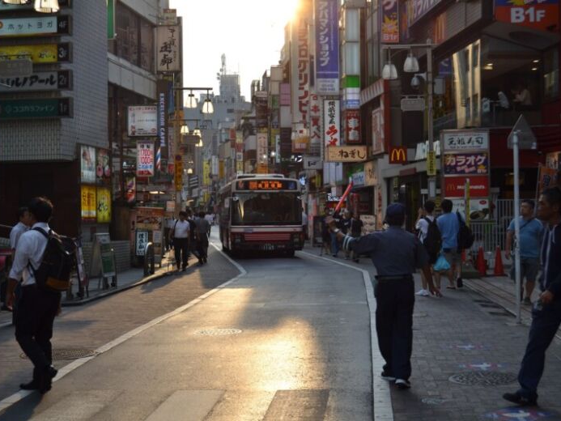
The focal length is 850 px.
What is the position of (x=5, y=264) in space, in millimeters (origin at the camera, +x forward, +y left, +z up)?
(16309, 5280, -1033)

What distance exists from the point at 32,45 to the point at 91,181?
15.7ft

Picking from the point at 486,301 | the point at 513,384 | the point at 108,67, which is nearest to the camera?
the point at 513,384

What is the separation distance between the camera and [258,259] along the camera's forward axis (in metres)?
33.2

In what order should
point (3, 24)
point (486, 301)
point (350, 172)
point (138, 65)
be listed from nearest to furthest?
point (486, 301) < point (3, 24) < point (138, 65) < point (350, 172)

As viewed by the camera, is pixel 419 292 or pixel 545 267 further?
pixel 419 292

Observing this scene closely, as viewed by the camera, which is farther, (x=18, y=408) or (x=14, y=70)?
(x=14, y=70)

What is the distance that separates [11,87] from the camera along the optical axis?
25.1m

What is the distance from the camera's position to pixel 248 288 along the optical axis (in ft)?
64.3

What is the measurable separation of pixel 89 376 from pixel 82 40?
20123 millimetres

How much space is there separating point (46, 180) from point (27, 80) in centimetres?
348

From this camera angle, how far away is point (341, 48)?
49.3 metres

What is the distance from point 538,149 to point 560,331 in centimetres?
1834

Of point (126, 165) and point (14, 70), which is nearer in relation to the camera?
point (14, 70)

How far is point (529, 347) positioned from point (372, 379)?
69.2 inches

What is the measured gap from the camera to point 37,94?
988 inches

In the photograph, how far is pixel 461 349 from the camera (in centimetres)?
1017

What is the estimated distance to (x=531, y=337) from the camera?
7.25 metres

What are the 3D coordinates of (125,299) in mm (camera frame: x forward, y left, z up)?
(18053, 3295, -1879)

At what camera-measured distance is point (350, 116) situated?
47679 millimetres

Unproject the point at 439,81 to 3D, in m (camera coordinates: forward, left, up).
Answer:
(35.90, -6.66, 5.42)

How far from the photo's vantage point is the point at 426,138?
129 feet

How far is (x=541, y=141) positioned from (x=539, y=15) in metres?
4.14
